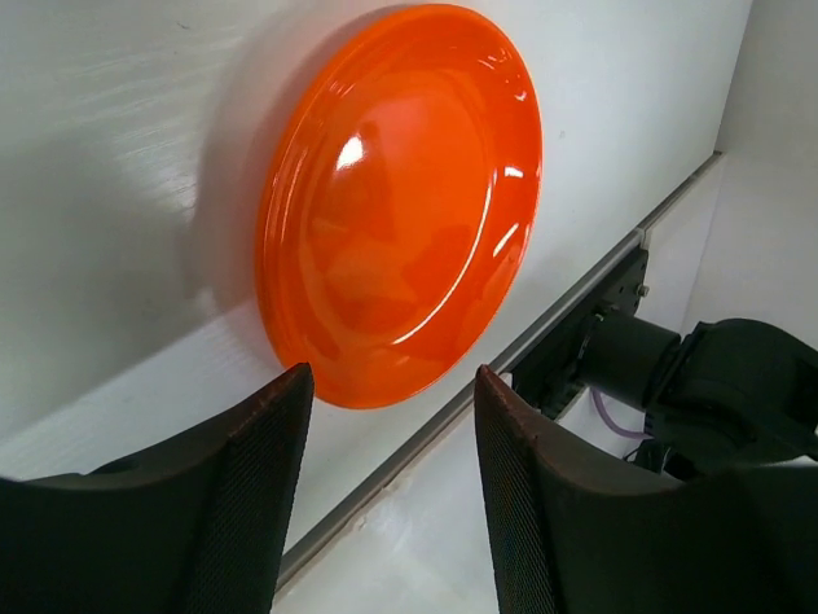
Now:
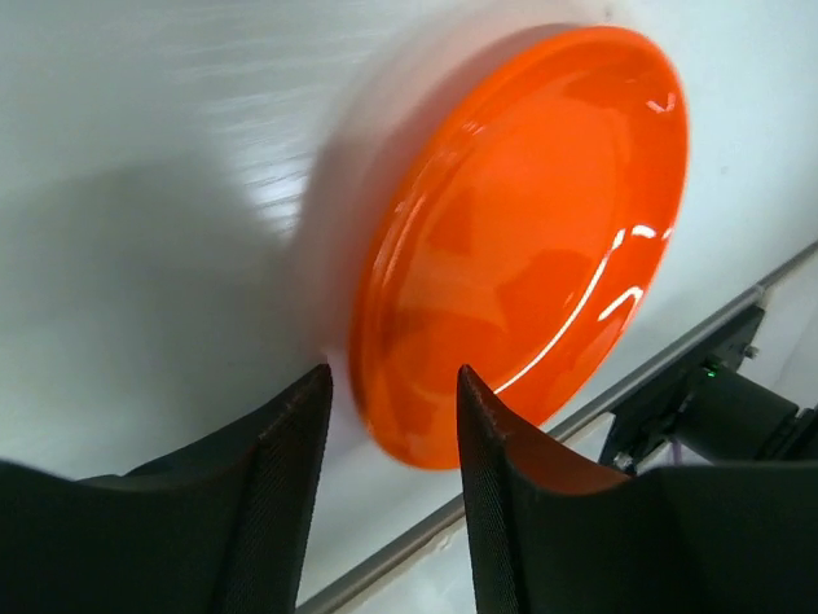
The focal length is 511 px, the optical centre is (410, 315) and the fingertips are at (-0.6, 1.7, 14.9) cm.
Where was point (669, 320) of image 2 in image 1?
[554, 276]
